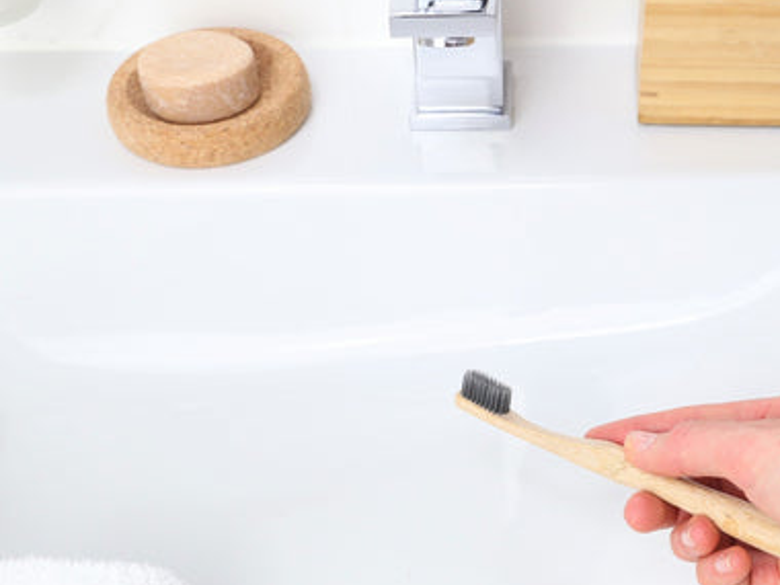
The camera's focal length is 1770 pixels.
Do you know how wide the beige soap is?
~6.5 centimeters
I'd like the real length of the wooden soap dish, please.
~11.2 centimeters
